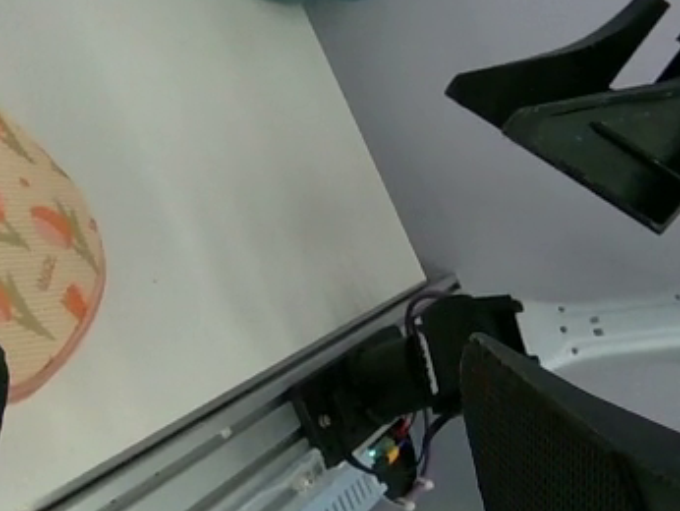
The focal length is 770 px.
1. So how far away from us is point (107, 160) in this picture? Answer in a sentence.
Seen from the camera, point (107, 160) lies at a depth of 52.9 cm.
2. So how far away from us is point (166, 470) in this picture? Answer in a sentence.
Seen from the camera, point (166, 470) lies at a depth of 47.6 cm.
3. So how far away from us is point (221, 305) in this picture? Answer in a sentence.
Seen from the camera, point (221, 305) lies at a depth of 58.0 cm.
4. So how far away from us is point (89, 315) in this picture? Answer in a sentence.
Seen from the camera, point (89, 315) lies at a depth of 42.4 cm.
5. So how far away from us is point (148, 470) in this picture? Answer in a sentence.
Seen from the camera, point (148, 470) lies at a depth of 46.3 cm.
